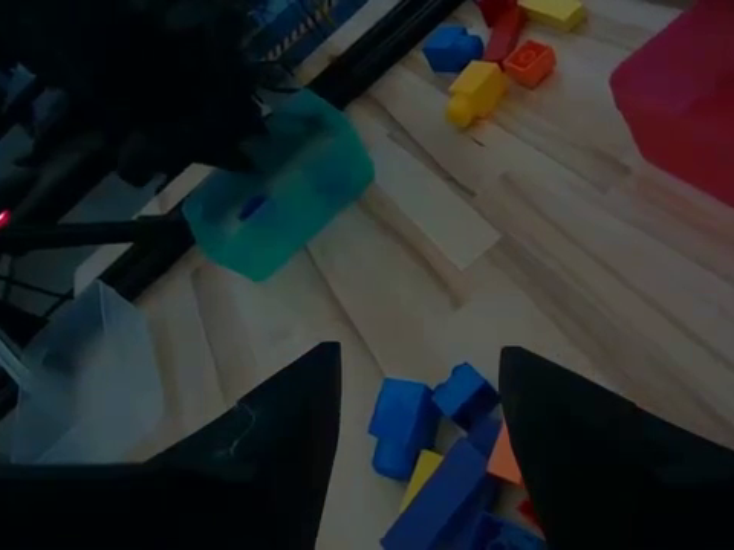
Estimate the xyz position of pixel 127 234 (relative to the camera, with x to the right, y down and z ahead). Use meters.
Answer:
(-0.274, -0.046, 0.573)

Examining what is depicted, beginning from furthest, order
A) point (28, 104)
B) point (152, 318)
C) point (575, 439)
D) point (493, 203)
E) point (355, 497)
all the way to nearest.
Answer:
point (28, 104) > point (152, 318) > point (493, 203) > point (355, 497) > point (575, 439)

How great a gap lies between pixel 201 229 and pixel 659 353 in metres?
0.41

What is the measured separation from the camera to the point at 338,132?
0.49 m

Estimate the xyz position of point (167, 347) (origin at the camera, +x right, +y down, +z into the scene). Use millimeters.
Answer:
(-212, 77, 531)

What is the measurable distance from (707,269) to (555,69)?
23.8cm

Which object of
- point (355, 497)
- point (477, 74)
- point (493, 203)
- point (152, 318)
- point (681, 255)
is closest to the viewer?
point (681, 255)

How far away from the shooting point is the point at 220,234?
52.7 centimetres

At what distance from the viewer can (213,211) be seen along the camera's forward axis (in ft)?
1.75

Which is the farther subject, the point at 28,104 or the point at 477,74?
the point at 28,104

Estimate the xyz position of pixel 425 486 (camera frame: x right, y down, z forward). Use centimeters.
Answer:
(3.3, 11.9, 27.7)

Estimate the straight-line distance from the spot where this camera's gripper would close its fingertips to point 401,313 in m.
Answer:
0.28

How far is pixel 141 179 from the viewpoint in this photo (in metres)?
0.38

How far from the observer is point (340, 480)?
34.0cm

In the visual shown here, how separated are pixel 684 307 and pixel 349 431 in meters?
0.23

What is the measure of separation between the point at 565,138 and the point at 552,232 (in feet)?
0.30

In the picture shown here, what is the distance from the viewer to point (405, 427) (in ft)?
0.99

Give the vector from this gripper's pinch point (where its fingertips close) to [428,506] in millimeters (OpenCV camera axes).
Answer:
(21, 109, 162)

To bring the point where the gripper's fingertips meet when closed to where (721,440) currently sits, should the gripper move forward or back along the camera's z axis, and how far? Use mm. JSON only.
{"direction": "forward", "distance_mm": 130}

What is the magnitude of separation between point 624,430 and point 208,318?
495 mm

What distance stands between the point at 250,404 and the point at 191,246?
57.5cm

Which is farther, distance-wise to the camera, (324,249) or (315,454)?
(324,249)

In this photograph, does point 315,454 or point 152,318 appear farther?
point 152,318

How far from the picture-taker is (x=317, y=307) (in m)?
0.44

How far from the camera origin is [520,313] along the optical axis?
1.092ft

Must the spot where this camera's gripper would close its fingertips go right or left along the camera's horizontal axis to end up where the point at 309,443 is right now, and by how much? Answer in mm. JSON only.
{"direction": "left", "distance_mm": 22}

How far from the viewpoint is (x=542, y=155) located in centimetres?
39.4
